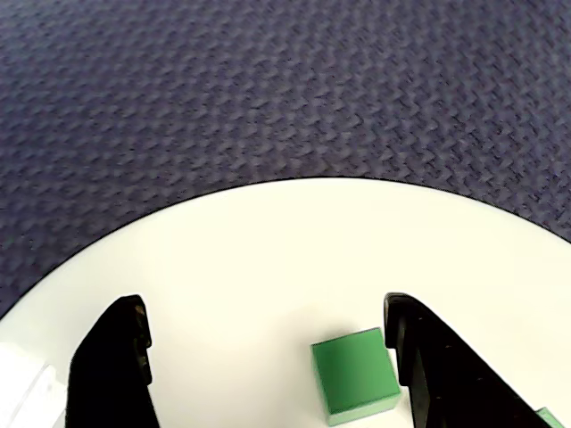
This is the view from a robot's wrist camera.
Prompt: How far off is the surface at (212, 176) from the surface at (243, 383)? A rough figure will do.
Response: ~0.08 m

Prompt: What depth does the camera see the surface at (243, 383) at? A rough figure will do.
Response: ~0.15 m

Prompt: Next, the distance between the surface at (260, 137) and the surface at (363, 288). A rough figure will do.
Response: ~0.07 m

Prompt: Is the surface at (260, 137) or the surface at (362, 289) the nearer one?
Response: the surface at (362, 289)

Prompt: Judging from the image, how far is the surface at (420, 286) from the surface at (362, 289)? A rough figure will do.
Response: ~0.02 m

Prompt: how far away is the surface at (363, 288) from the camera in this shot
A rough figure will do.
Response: ~0.16 m

